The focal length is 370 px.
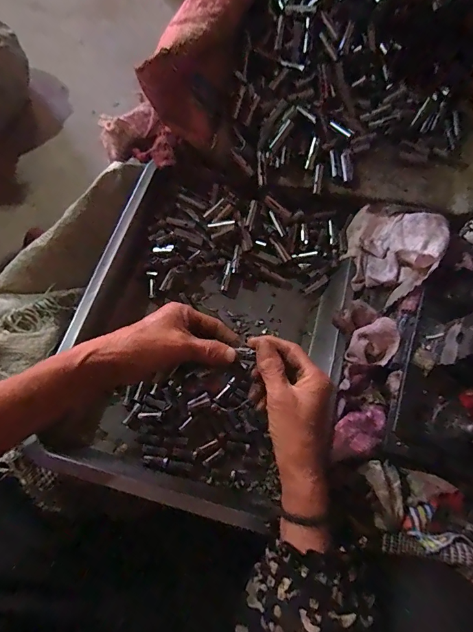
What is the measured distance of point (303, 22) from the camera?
0.436 meters

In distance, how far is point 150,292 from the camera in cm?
44.0

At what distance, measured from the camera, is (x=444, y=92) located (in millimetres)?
458

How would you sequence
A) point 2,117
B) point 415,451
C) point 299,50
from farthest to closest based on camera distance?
point 2,117
point 299,50
point 415,451

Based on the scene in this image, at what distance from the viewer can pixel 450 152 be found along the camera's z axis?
1.510 feet

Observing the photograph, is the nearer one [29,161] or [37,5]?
[29,161]

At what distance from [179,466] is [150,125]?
1.323 feet

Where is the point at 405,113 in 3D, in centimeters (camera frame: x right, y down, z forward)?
(20.9, -25.0, 45.8)

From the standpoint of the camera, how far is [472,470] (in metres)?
0.362

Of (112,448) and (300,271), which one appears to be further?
(300,271)

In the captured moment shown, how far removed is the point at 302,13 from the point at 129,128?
24.3cm

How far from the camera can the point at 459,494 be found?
0.360 metres

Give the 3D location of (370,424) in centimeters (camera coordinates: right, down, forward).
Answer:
(13.3, 10.7, 36.9)

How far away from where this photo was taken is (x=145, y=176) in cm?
45.2

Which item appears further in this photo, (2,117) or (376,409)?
(2,117)

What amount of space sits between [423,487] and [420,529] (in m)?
0.043

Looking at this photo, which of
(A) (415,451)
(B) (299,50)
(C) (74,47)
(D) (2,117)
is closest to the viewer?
(A) (415,451)

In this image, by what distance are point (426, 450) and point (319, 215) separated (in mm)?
283

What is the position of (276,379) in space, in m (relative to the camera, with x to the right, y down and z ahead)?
(0.035, 0.054, 0.320)

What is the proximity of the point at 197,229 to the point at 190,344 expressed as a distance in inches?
7.64

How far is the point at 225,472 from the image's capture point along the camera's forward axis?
383 mm

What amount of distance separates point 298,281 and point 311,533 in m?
0.278

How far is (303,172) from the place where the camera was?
43.9 centimetres
